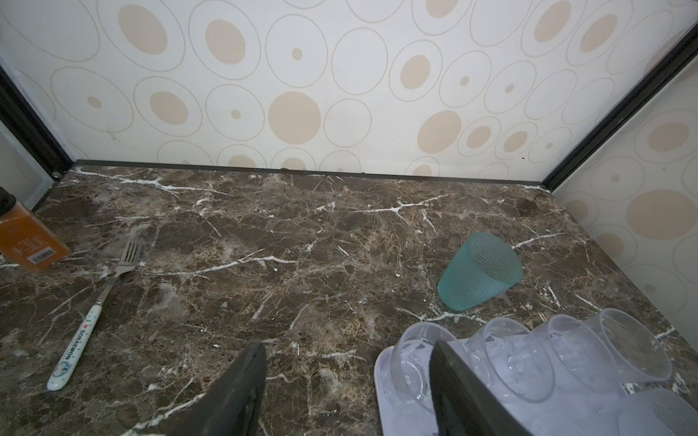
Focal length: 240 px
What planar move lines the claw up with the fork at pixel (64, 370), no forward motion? Centering the claw on the fork at pixel (64, 370) means moving it 0.30 m to the left and 0.17 m down.
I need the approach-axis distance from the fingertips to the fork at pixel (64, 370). The along-axis distance from the fingertips to the fork at pixel (64, 370) works out to 0.11 m.
